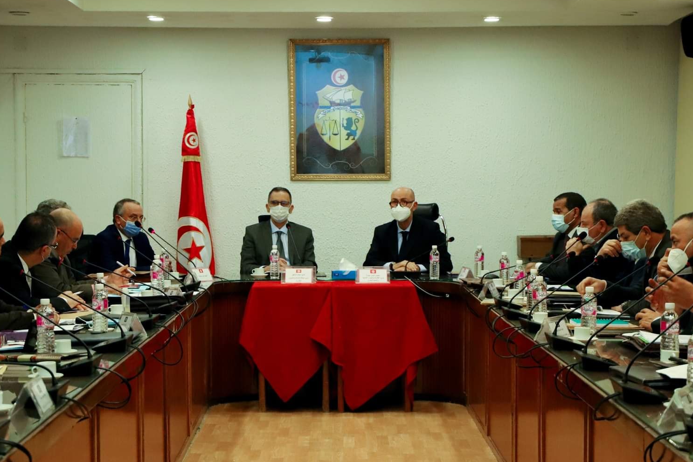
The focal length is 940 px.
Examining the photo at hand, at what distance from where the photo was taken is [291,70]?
761 centimetres

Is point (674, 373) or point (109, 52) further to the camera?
point (109, 52)

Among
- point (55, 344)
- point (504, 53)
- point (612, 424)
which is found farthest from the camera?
point (504, 53)

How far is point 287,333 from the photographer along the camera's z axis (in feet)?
17.8

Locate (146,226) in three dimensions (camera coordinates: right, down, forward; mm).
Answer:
(-1634, -34, 7675)

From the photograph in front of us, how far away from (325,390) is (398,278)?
91 centimetres

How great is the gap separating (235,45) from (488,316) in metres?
3.95

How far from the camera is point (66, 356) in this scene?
2984 mm

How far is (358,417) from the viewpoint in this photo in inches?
214

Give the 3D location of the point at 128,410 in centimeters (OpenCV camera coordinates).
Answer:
(-75, 62, 325)

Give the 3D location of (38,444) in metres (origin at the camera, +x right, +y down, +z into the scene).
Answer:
(-0.68, 0.47, 2.08)

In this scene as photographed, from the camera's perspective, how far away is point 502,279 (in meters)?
5.27

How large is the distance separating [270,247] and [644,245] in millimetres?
2661

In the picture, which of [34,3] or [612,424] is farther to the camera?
[34,3]

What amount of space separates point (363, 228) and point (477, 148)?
3.74 feet

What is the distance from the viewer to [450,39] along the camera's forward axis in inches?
303

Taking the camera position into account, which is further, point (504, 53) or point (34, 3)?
point (504, 53)

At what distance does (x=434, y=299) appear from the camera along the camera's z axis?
19.0ft

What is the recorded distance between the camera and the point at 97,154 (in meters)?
7.63

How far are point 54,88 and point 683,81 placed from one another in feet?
16.5

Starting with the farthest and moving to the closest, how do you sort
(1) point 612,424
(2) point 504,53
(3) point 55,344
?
1. (2) point 504,53
2. (3) point 55,344
3. (1) point 612,424

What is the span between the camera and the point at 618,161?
7.77m

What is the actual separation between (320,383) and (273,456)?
1154 millimetres
